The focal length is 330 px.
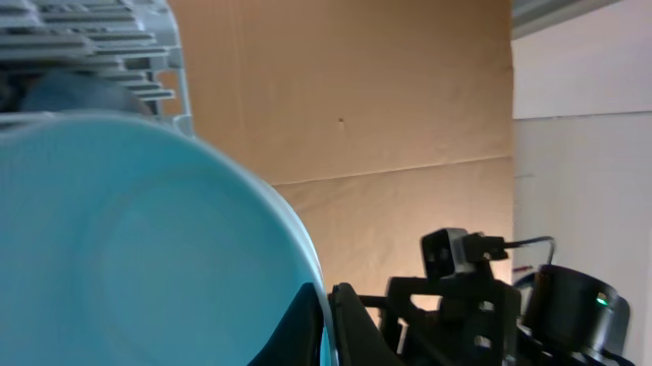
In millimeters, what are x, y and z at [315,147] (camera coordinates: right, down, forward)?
(-28, -73, 688)

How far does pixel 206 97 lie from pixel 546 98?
231.2 cm

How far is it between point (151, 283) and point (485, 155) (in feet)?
2.556

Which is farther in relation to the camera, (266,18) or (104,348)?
(266,18)

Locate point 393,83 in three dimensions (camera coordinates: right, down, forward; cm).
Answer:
(13.8, -21.1, 70.0)

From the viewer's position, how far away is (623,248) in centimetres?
198.5

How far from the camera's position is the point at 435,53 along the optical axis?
707mm

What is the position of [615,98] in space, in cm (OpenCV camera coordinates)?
(160.5, -47.7, 183.0)

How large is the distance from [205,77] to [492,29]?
0.618 metres

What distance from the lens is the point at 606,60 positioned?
1.838m

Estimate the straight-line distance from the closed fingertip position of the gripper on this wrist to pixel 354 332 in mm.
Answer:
32

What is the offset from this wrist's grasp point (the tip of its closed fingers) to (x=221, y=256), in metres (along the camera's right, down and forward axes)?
(-0.038, -0.007, 0.026)

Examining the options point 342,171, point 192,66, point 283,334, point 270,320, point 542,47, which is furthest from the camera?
point 542,47

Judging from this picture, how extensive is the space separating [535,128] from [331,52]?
2299 mm

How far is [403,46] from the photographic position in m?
0.692

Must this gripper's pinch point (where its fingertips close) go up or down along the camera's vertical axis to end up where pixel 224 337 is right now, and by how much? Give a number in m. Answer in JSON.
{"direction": "down", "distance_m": 0.025}

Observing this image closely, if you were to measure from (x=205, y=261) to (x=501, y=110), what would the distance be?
0.799 meters

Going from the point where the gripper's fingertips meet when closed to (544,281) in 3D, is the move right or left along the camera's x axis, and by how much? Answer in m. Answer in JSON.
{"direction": "right", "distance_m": 0.191}

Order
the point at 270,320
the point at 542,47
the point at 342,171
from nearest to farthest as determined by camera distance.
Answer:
1. the point at 270,320
2. the point at 342,171
3. the point at 542,47

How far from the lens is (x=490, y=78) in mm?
739

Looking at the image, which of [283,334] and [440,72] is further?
[440,72]

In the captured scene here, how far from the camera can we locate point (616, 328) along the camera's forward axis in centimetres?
26.5

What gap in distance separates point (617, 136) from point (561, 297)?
230.5cm

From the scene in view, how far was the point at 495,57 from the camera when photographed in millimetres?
734

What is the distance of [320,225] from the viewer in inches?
28.24

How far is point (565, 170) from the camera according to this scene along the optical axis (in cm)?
224.4

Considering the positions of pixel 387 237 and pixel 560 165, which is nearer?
pixel 387 237
